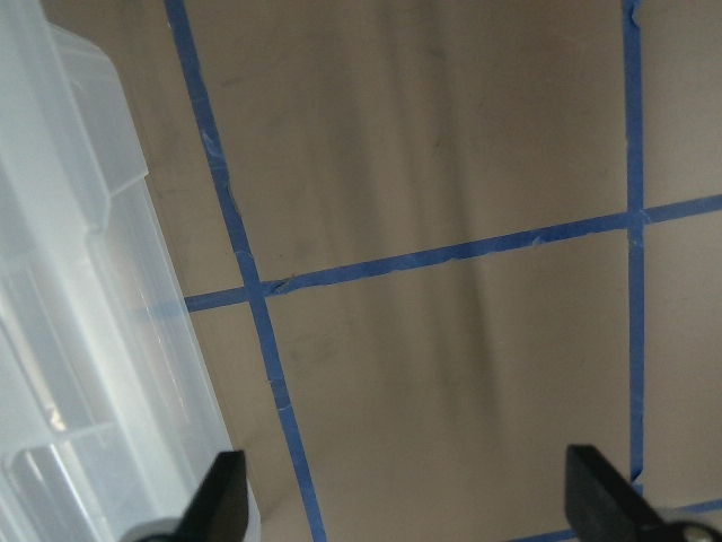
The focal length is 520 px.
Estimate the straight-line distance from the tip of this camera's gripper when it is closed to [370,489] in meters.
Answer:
0.239

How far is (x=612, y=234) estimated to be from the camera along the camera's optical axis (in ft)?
1.061

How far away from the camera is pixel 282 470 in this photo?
36.7 cm

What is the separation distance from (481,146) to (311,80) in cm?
10.2

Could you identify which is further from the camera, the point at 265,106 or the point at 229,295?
the point at 229,295

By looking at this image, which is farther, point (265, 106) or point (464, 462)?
point (464, 462)

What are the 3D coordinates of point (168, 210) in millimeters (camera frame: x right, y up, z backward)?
(-112, 35, -303)

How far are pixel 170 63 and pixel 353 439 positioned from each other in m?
0.260

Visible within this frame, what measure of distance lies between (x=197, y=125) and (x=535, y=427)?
29.5 centimetres

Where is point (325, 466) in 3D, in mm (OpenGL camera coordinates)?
(-27, -138, -369)

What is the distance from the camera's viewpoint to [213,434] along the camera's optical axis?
0.346 m

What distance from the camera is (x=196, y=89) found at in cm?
28.3

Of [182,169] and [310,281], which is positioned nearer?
[182,169]

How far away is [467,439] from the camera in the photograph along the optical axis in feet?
1.208

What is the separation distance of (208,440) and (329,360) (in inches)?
3.80

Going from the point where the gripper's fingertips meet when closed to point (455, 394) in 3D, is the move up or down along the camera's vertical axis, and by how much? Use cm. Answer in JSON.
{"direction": "down", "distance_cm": 2.6}

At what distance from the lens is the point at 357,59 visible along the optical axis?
0.929ft

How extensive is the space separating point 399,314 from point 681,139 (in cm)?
19.6

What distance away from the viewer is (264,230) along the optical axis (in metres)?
0.311

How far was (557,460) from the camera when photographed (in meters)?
0.378

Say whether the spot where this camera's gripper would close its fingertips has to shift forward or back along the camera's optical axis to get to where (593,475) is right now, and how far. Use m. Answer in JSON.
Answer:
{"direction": "back", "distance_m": 0.034}

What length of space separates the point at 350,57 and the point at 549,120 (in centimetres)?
11.8

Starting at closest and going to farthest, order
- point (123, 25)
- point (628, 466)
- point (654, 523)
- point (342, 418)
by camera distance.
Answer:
point (654, 523)
point (123, 25)
point (342, 418)
point (628, 466)

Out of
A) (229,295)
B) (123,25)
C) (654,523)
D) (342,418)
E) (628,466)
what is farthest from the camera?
(628,466)

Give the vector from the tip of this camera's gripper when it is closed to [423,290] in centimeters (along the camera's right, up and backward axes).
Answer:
(2.6, 4.5, -16.9)

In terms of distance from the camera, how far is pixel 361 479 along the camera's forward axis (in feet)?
1.227

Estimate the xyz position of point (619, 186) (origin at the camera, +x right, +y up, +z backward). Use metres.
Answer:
(0.154, 0.050, -0.314)
